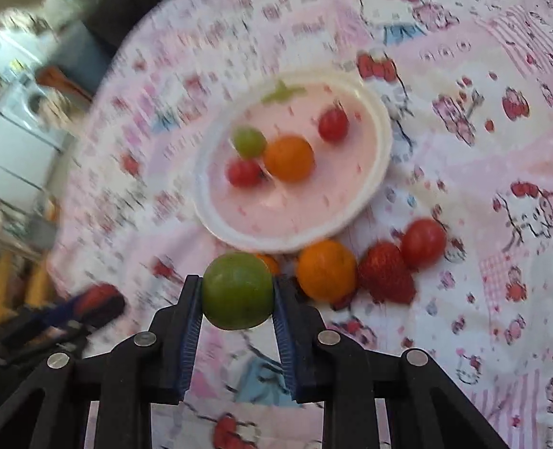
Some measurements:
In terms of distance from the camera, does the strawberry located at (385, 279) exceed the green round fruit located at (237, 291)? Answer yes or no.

Yes.

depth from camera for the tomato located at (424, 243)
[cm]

17 cm.

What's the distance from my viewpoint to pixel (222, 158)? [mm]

306 mm.

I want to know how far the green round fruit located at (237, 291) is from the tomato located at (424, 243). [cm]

13 cm.

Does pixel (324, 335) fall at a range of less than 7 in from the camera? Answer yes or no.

Yes.

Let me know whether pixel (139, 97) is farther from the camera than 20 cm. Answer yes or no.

Yes.

